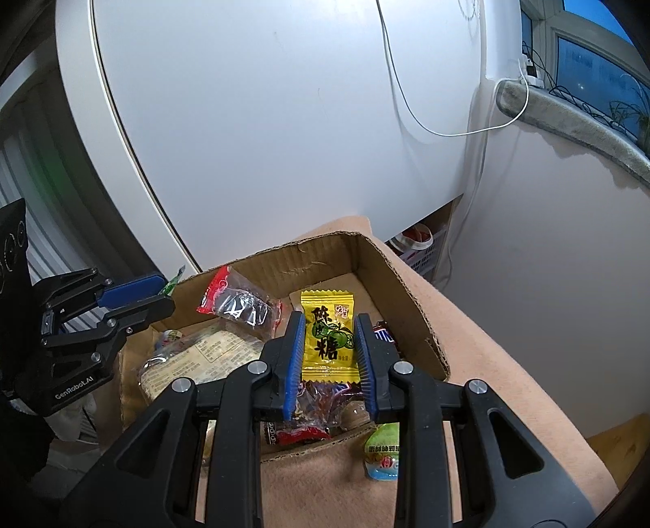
<question>Find the real distance, not the image one, between the yellow candy packet @ <329, 337> and the red-ended dark snack bag @ <238, 300>. A rough figure will do.</question>
<answer>About 111mm.</answer>
<question>Please tell me whether the small jelly cup @ <382, 451> or the yellow candy packet @ <329, 337> is farther from the camera.</question>
<answer>The small jelly cup.</answer>
<question>In this picture, how far from the camera is the white cabinet @ <264, 121>? A rough figure will do.</question>
<answer>About 232mm.</answer>
<question>Nearer to camera: the large cracker pack @ <202, 358>, or the red-ended dark snack bag @ <238, 300>?</question>
<answer>The large cracker pack.</answer>
<question>the surface at <209, 69> vs the surface at <499, 328>, which is further away</question>
<answer>The surface at <499, 328>.</answer>
<question>Measure how far the large cracker pack @ <202, 358> and the white cabinet @ <264, 121> are from each other. A rough figure will do.</question>
<answer>About 232mm.</answer>
<question>The surface at <192, 222> or the surface at <460, 169>, farther from camera?</question>
<answer>The surface at <460, 169>.</answer>
